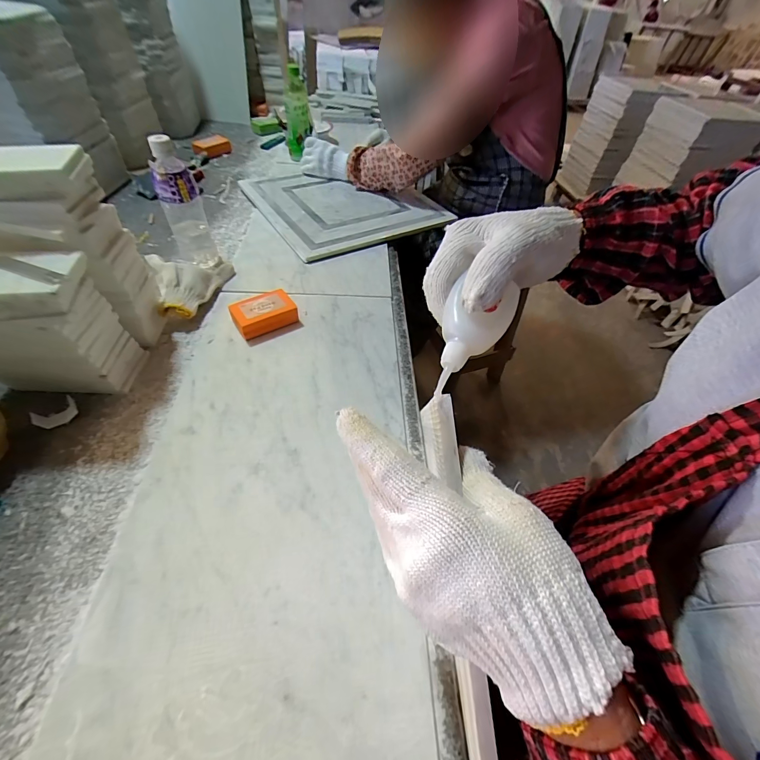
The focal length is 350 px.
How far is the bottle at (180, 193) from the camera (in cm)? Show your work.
Opposite edges: (156, 134), (206, 268)
Actual span ≈ 24.9 cm
Apparent span = √((206 − 156)² + (268 − 134)²) = 143 px
Depth = focal length × actual span / apparent span = 350 × 24.9 / 143 = 60.9 cm
